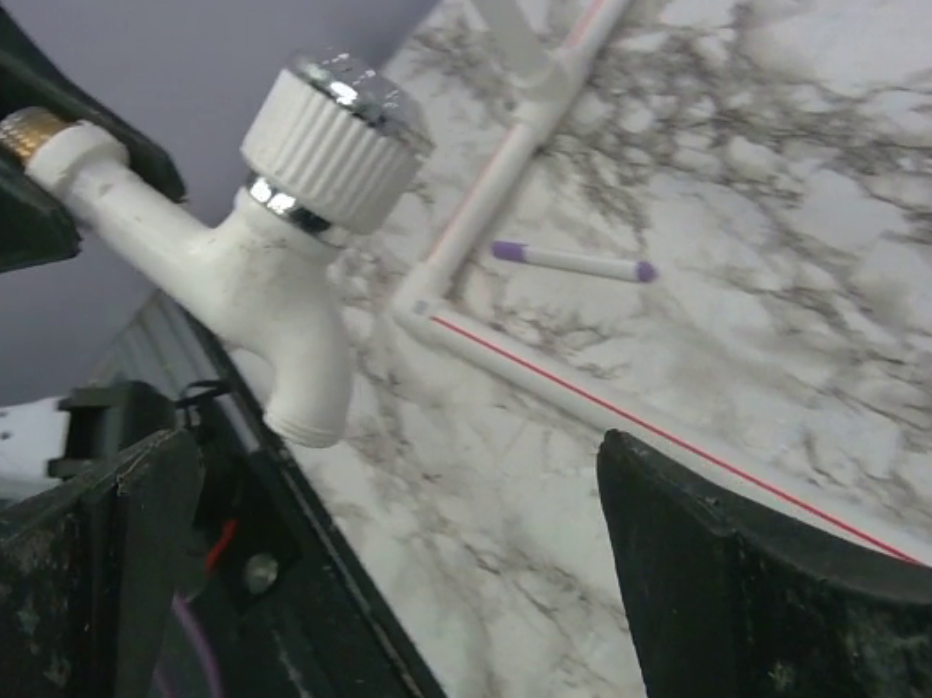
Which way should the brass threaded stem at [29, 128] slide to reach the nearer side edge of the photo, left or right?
left
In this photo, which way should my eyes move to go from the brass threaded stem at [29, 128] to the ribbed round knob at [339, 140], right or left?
right
